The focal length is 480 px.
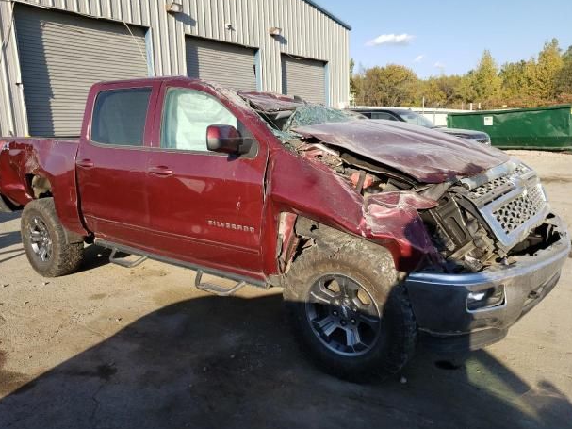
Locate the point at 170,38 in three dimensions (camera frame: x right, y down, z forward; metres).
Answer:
(-2.93, -4.46, 12.07)

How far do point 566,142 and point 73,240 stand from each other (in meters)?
18.8

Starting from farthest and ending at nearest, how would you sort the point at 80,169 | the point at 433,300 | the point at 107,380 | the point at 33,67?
1. the point at 33,67
2. the point at 80,169
3. the point at 107,380
4. the point at 433,300

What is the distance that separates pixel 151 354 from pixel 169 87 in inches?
84.2

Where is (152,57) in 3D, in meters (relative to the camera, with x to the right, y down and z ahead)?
(-3.29, -3.87, 11.72)

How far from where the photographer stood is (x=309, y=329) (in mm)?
3193

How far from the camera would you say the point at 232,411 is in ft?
9.35

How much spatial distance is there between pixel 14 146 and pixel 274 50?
11.2 m

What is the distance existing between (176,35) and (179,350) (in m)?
10.5

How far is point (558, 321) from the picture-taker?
397 centimetres

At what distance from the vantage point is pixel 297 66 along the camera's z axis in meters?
16.6

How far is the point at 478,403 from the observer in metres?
2.89

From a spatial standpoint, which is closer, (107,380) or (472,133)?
(107,380)

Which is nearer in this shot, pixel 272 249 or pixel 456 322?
pixel 456 322

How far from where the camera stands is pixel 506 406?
285 cm

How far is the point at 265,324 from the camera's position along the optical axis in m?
4.02

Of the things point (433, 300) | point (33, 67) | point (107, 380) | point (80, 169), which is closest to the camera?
point (433, 300)

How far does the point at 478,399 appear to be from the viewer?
9.62 ft

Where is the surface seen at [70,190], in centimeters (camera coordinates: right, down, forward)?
(-213, -23, 469)

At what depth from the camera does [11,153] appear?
17.8ft

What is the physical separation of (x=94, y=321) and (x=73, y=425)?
1535mm

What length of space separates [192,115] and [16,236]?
500 cm

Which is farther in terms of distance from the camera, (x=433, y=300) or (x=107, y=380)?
(x=107, y=380)
